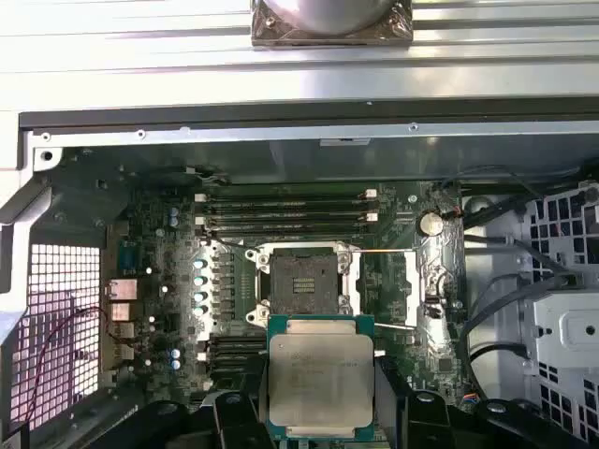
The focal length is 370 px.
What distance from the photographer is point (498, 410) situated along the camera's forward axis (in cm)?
10.6

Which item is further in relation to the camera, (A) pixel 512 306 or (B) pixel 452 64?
(B) pixel 452 64

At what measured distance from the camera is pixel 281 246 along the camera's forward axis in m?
0.330

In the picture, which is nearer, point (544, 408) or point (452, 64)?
point (544, 408)

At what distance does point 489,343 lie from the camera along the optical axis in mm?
333

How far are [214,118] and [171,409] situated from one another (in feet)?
0.445

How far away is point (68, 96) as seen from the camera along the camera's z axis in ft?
1.196

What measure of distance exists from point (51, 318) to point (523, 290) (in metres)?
0.321

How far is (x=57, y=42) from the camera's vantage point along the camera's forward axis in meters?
0.367

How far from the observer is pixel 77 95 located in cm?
36.5

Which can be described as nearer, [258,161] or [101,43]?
[258,161]

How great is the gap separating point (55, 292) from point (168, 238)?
0.106 meters

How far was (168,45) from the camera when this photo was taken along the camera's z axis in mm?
370

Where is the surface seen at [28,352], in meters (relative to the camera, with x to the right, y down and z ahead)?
(-0.161, 0.074, 0.220)

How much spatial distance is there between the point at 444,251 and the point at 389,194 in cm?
7.0

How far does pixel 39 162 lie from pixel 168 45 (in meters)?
0.233

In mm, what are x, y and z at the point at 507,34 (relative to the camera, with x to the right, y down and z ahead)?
(203, -187, 353)

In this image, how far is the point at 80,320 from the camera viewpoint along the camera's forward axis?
270 mm

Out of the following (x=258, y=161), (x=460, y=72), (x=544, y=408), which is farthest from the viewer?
(x=460, y=72)

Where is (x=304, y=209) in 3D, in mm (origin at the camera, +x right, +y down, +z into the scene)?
(7, -17, 332)

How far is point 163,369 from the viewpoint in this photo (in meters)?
0.324

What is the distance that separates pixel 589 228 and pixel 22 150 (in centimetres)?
36.2

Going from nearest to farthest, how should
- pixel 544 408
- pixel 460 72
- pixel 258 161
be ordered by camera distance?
pixel 258 161, pixel 544 408, pixel 460 72
